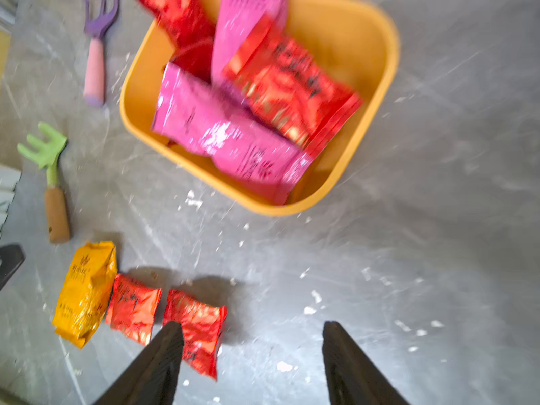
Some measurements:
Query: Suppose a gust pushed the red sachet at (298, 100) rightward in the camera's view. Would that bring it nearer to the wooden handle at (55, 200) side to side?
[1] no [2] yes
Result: 1
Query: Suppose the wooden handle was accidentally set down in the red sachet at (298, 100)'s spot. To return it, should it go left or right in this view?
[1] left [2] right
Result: 1
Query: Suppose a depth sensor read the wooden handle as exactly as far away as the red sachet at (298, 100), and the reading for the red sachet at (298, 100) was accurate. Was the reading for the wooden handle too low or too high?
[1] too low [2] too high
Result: 1
